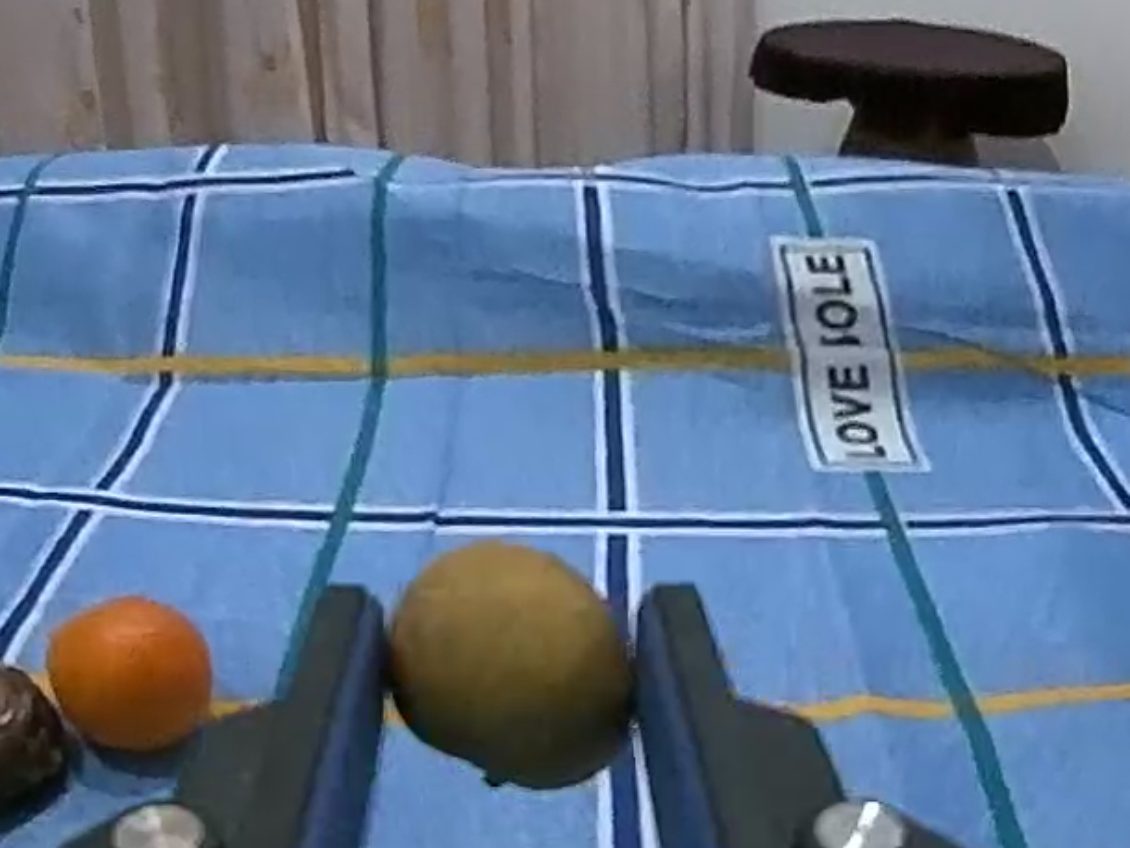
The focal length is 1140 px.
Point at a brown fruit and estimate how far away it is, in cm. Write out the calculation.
Position in the image: (506, 652)
Edge pixels: (459, 756), (572, 570)
Apparent span = sqrt((572 - 459)^2 + (756 - 570)^2) = 218 px
Actual span ≈ 2.3 cm
Distance from the camera = focal length * actual span / apparent span = 1140 * 2.3 / 218 = 12.0 cm
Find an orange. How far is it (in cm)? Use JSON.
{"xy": [125, 669], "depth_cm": 21.9}
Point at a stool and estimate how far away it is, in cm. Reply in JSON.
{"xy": [927, 91], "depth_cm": 188.0}
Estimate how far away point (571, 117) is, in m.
2.139
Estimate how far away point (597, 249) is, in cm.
38.0
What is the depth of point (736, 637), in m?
0.255
